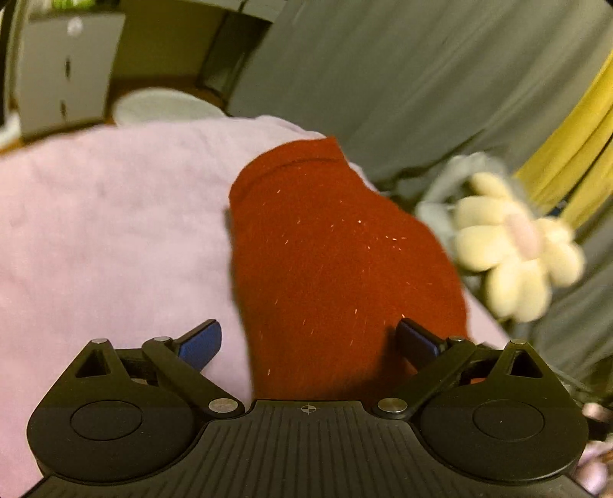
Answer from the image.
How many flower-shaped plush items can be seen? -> There is one flower-shaped plush.
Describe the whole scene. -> A dark gripper reaches in from the bottom of the view toward a reddish-brown, cushion-like item lying on a pale pink bed cover. A flower-shaped plush sits off to the right, with grey and yellow fabric hanging behind it. Pale furniture is blurred in the background at the upper left.
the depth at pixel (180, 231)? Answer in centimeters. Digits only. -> 22.3
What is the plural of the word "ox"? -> Oxen.
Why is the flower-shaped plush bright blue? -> It isn't blue; it's cream or pale yellow.
